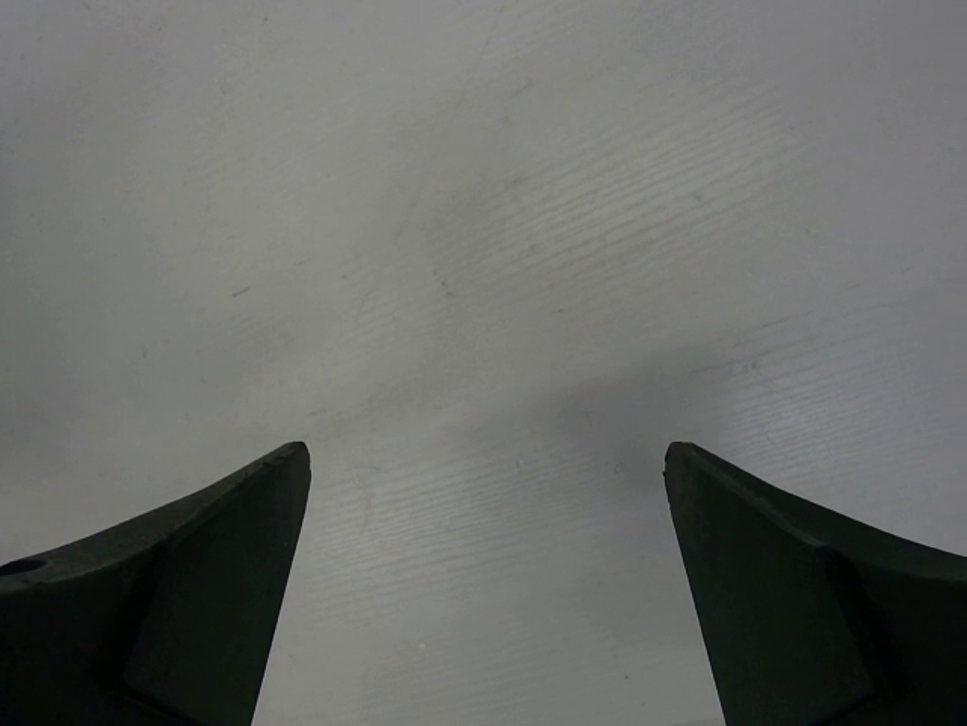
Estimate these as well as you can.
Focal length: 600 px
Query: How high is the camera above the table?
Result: approx. 8.9 in
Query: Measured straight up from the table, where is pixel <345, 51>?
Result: approx. 0.0 in
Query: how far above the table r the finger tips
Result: approx. 3.3 in
